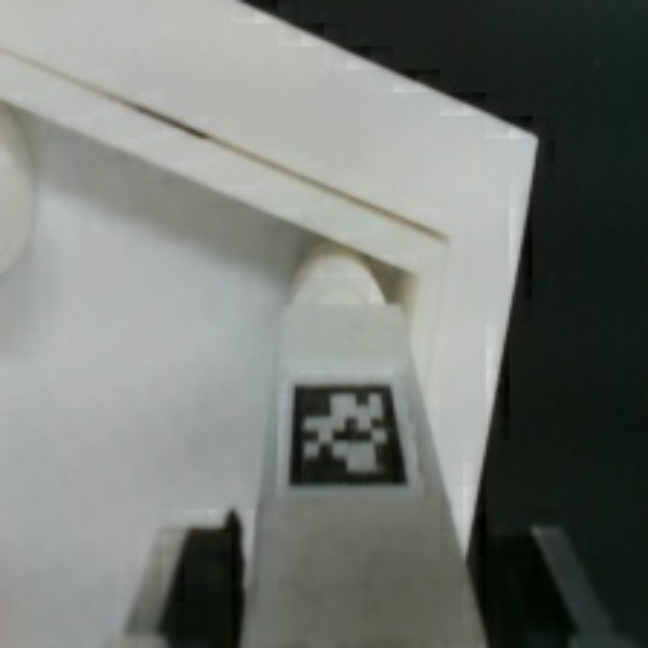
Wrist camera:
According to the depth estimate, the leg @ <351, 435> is 7.7 centimetres from the camera.
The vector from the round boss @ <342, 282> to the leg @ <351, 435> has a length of 5.5 centimetres.
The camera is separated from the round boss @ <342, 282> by 12.9 centimetres.
